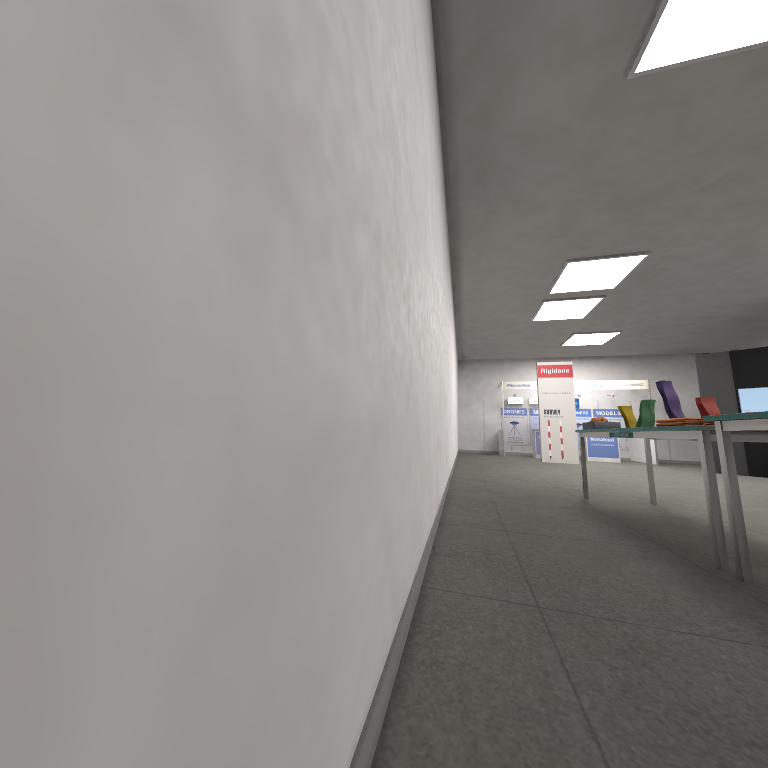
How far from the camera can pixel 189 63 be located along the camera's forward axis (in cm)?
22.8

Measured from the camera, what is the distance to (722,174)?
11.152 ft

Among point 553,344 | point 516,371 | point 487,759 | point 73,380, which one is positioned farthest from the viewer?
point 516,371

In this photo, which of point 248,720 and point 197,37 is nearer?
point 197,37

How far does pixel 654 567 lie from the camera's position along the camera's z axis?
5.329 feet

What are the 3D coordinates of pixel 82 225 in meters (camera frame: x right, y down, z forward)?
(-0.169, -0.089, 0.163)

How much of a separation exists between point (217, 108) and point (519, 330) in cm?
945.9

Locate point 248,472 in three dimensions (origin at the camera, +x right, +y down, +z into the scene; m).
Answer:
(-0.134, 0.087, 0.287)

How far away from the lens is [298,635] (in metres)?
0.371

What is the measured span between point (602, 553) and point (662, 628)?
773 mm

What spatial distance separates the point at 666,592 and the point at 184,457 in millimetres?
2075

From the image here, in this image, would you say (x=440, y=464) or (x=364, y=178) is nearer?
(x=364, y=178)

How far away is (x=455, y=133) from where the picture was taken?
3046mm

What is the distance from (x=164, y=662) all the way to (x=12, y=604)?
117 millimetres

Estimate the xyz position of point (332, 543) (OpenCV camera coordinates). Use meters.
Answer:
(-0.083, 0.257, 0.469)

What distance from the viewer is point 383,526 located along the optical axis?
0.765 metres

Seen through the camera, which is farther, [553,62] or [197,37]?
[553,62]

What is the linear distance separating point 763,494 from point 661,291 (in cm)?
403.3

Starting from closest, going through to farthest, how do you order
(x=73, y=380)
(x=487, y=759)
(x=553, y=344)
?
(x=73, y=380) < (x=487, y=759) < (x=553, y=344)

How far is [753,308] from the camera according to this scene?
6.706 metres

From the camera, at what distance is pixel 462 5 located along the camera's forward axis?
2.135 meters

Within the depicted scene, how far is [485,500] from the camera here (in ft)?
10.303

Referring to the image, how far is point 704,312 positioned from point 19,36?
10.574m
